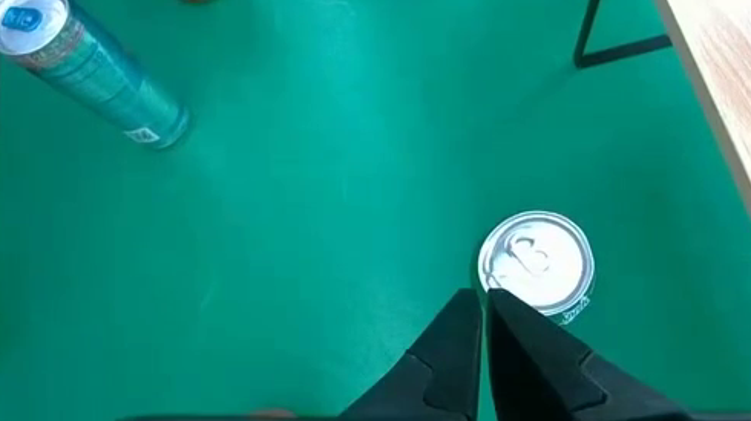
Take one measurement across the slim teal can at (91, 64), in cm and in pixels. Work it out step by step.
True size ~ 4.8 cm
Opposite edges: (71, 95), (111, 35)
Apparent size = sqrt((111 - 71)**2 + (95 - 35)**2) = 72 px
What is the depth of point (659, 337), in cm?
34.5
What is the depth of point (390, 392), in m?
0.063
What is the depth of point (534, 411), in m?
0.070
